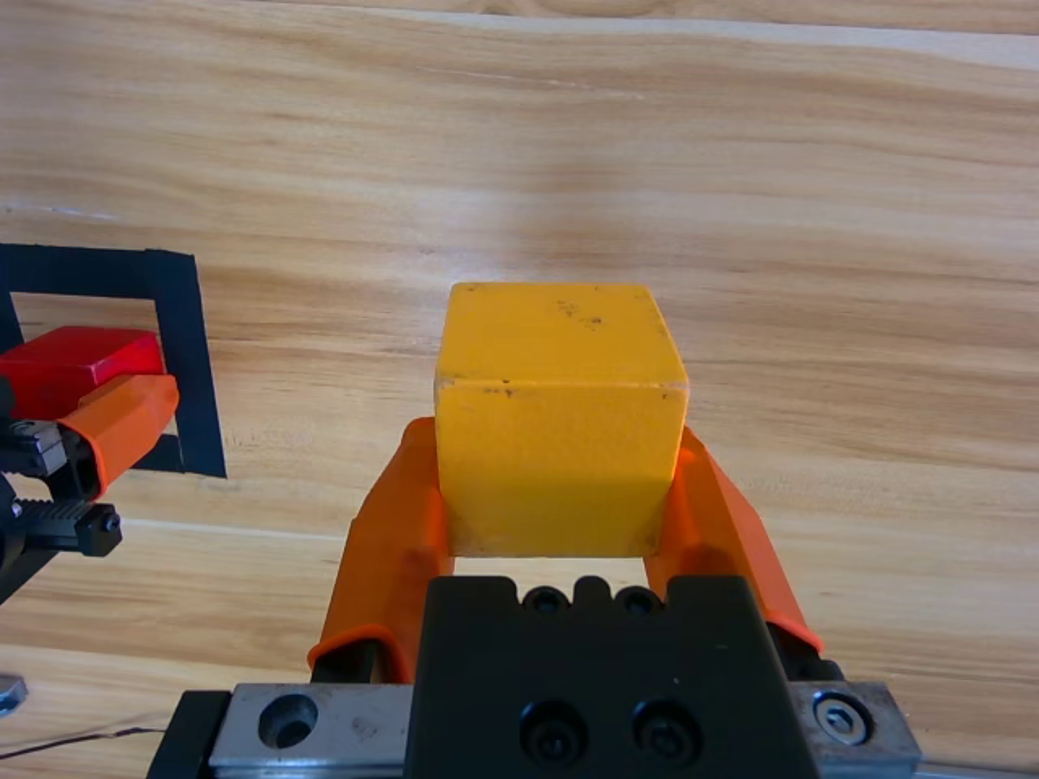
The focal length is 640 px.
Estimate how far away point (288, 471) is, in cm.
28.8
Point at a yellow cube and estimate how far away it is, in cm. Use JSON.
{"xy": [560, 377], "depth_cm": 10.7}
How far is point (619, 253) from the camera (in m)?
0.24
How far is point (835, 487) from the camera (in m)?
0.27
